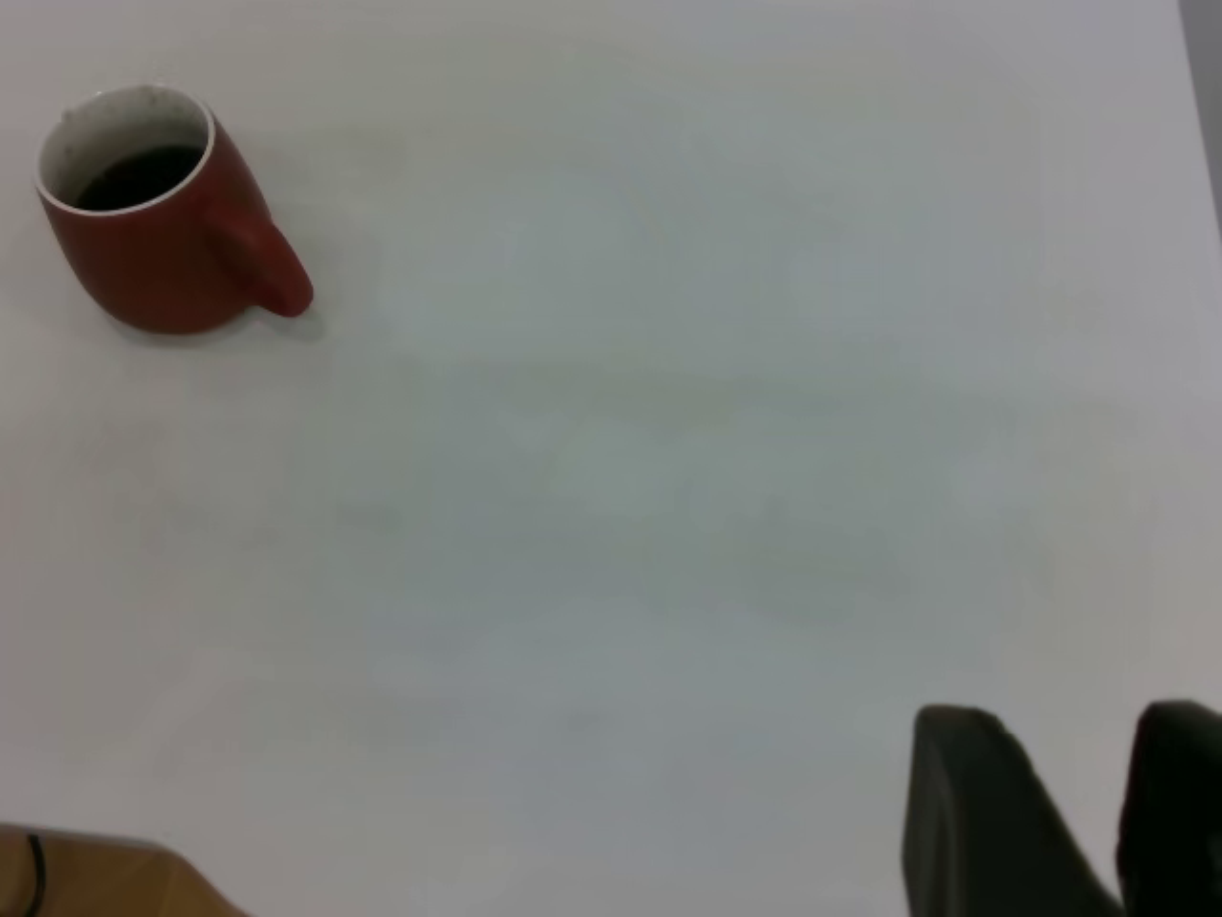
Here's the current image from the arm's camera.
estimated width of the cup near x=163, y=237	3.7 inches
